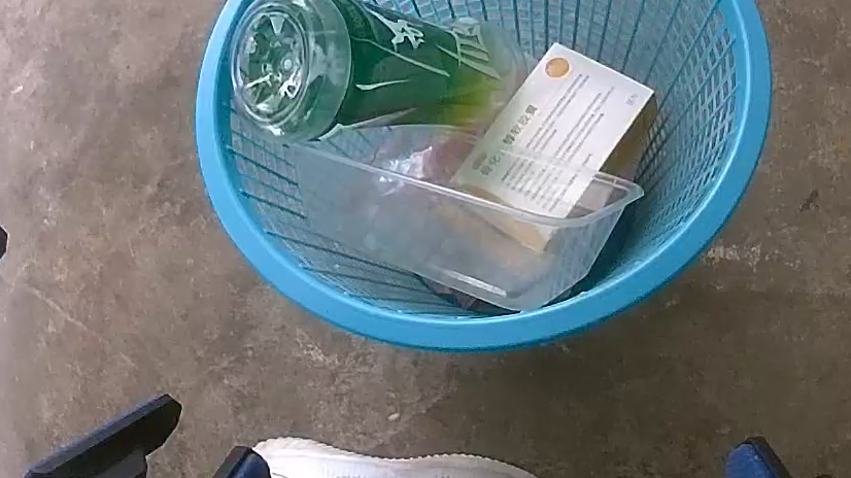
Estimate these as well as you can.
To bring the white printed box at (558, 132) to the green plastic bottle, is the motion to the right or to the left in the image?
left

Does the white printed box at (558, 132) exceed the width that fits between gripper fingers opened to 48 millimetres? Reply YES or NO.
YES.

